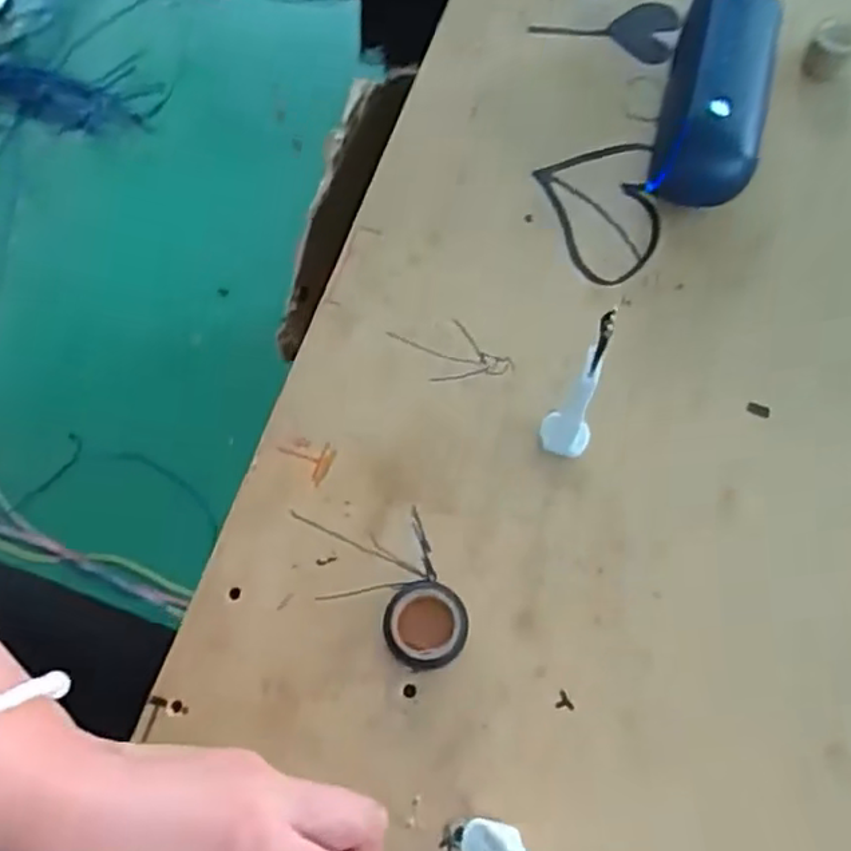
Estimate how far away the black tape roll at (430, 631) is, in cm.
43.2
